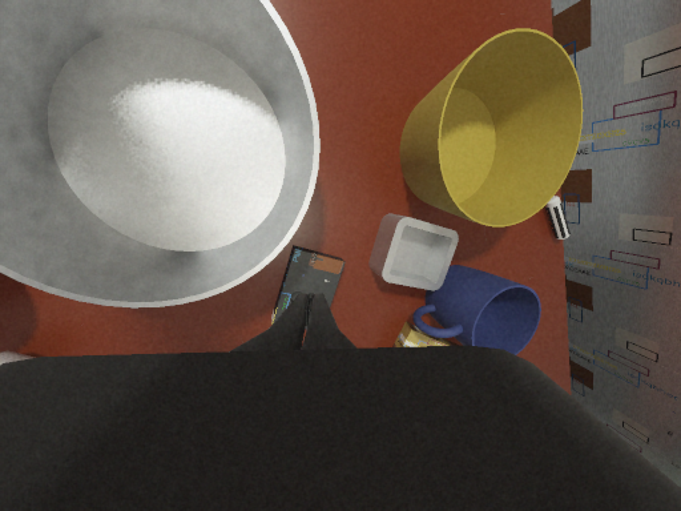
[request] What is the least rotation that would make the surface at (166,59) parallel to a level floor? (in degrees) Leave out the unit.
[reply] 0
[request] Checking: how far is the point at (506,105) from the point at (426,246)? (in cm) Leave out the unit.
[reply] 18
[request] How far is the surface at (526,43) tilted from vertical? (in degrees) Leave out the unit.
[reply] 7
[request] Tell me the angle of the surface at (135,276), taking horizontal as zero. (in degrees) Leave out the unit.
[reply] 84
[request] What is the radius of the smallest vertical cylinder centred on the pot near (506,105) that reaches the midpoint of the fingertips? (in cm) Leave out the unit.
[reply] 22
